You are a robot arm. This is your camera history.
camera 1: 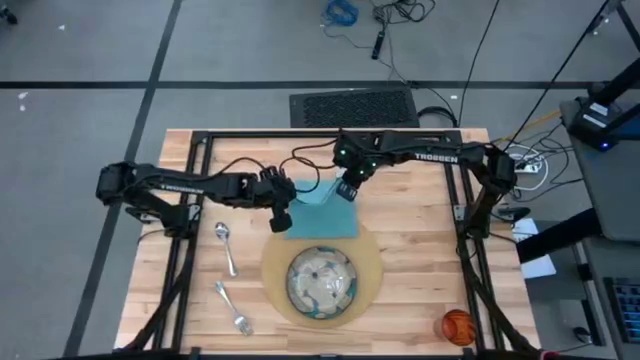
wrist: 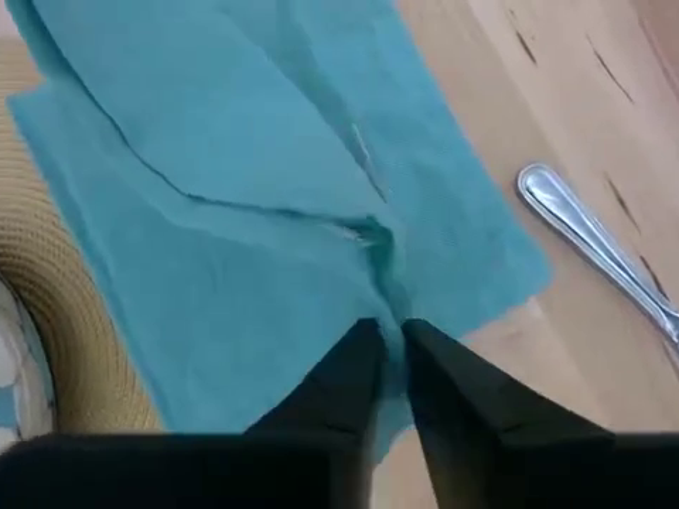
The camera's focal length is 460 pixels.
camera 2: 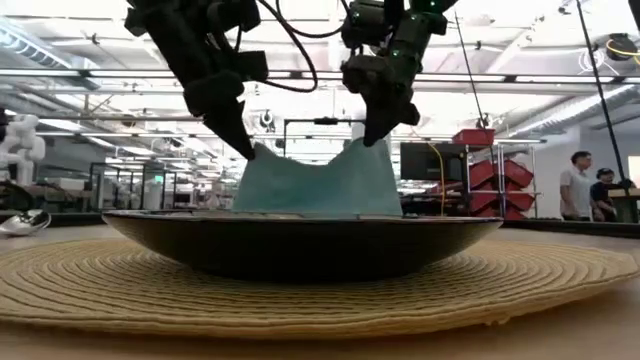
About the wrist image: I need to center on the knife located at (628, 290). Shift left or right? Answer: right
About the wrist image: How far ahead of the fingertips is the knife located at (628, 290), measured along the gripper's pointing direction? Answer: 0.108 m
